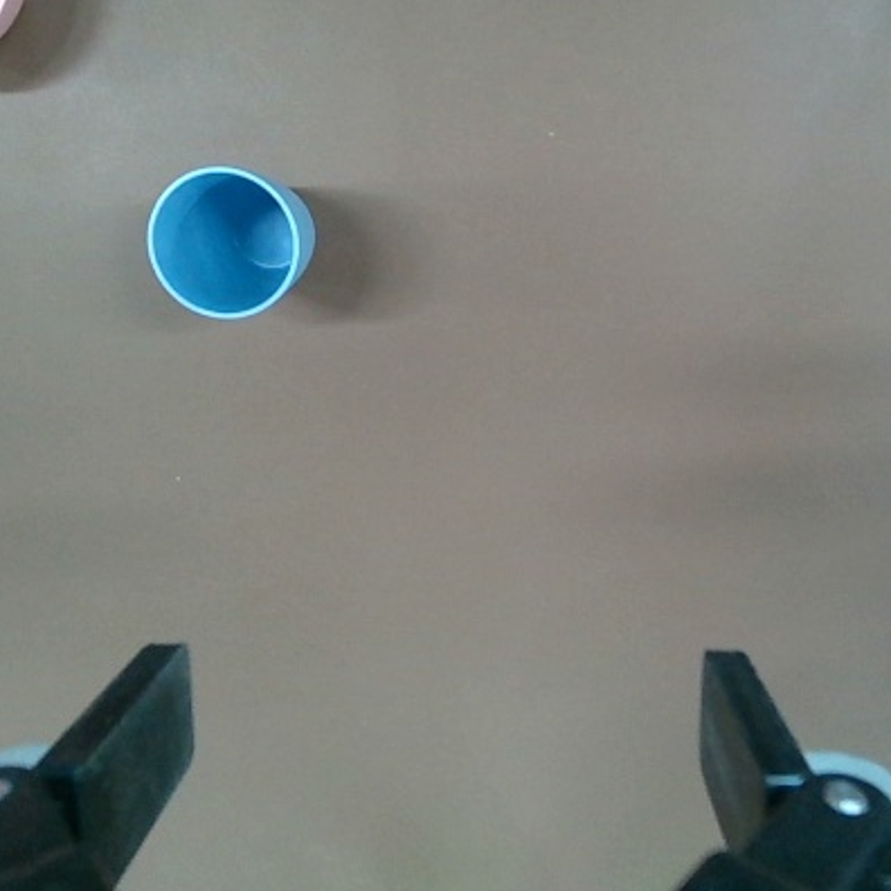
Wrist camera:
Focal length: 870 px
(1) From the wrist camera view, how far is the blue cup at <228, 232> from the fingertips (mm)? A rough figure will do. Leave out the unit.
Solution: 434
